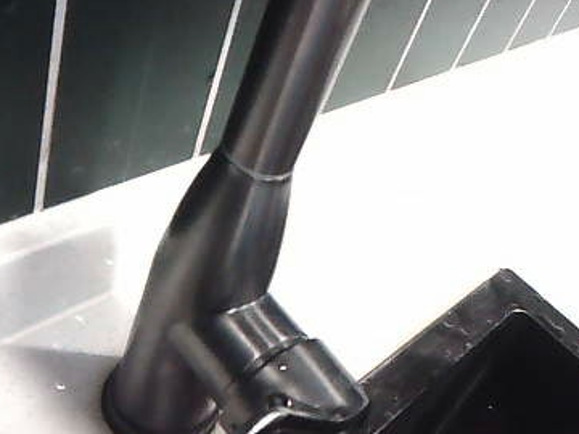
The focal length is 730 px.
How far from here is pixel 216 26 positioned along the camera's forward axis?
0.979 feet

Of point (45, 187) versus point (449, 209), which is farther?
point (449, 209)

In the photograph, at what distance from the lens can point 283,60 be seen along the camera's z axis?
0.638ft

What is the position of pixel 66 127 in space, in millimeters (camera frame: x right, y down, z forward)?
(-80, -32, 279)

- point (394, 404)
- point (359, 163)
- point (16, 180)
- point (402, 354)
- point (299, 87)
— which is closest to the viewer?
point (299, 87)

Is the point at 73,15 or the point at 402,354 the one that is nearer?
the point at 73,15

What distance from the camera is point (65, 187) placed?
0.992ft

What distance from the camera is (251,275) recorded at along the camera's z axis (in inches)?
9.61

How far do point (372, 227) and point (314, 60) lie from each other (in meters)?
0.260

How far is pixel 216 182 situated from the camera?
22.5 centimetres

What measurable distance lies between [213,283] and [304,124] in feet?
0.213

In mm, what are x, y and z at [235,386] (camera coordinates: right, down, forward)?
(-17, 55, 241)

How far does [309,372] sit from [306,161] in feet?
0.623

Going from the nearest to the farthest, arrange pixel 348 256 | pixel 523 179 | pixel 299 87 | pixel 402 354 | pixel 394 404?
pixel 299 87 → pixel 394 404 → pixel 402 354 → pixel 348 256 → pixel 523 179

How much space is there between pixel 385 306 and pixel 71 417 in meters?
0.172

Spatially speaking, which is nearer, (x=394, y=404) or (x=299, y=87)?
(x=299, y=87)

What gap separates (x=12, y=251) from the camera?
0.944 feet

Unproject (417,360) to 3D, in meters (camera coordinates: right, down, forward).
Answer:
(0.066, 0.075, 0.374)

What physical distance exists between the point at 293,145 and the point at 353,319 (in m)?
0.191

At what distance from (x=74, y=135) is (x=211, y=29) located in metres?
0.066

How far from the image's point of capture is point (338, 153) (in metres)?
0.433

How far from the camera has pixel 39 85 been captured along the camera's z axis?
10.09 inches

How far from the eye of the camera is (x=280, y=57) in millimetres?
194
